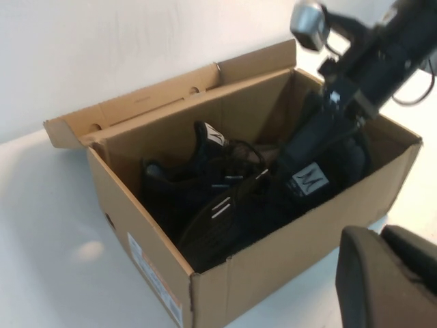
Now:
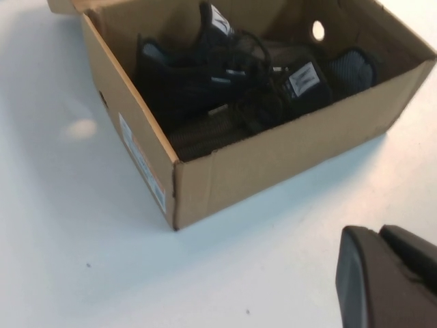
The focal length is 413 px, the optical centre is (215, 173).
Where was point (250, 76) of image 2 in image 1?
[246, 178]
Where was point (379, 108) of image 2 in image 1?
[377, 193]
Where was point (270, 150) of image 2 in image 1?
[280, 249]
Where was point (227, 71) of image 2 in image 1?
[226, 177]
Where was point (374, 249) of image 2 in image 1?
on the gripper
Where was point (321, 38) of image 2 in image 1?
hidden
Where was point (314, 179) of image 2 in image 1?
[329, 271]
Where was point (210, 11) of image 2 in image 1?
[205, 128]
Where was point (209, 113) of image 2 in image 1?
[213, 217]
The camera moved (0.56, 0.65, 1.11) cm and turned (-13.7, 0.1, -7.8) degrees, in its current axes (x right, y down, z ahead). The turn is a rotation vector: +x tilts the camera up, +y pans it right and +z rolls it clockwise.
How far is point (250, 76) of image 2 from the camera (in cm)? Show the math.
Same point in image 1: (246, 178)
Lens distortion: small
Without the rotation = (246, 178) rotated by (13.7, -0.1, 7.8) degrees = (252, 82)
Parallax in y = 82 − 76 = 6 px, too small to triangulate
Depth ≈ 47.9 cm
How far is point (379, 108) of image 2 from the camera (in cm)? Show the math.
Same point in image 1: (377, 193)
Lens distortion: small
Without the rotation = (377, 193) rotated by (13.7, -0.1, 7.8) degrees = (380, 116)
Parallax in y = 116 − 108 = 8 px, too small to triangulate
Depth ≈ 47.5 cm
